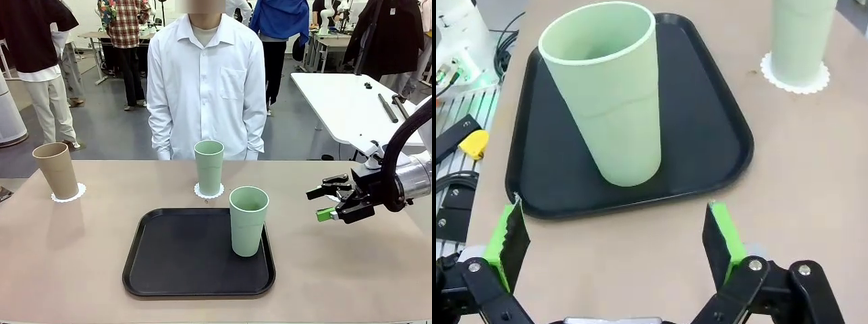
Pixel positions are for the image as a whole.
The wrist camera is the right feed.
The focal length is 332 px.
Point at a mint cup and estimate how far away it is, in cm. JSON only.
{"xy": [605, 97], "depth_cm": 22.7}
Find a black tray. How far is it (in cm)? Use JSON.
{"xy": [708, 111], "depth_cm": 36.8}
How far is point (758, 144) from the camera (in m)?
0.326
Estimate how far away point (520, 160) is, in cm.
37.1
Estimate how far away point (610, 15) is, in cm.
26.2
